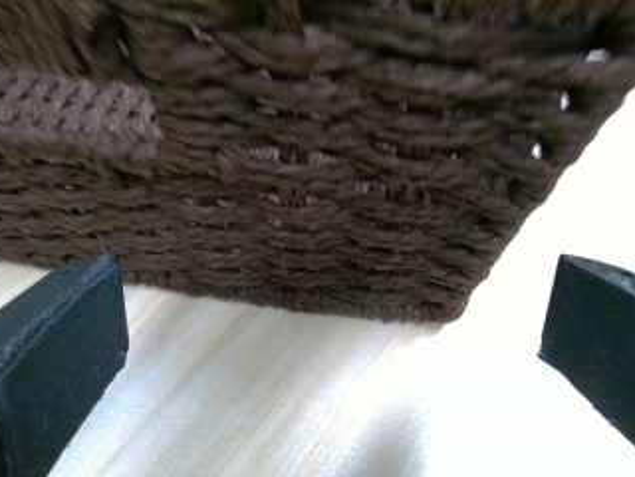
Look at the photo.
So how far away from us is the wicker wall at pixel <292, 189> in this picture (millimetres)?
That's 108 mm.
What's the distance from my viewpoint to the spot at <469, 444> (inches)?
Maybe 5.5 in.
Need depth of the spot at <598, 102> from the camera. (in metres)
0.079 m or so.
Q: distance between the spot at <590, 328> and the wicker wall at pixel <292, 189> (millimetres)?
I get 69 mm.
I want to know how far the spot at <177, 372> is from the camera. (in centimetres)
The depth is 15.0 cm.
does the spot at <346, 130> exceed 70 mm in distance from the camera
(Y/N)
Y.
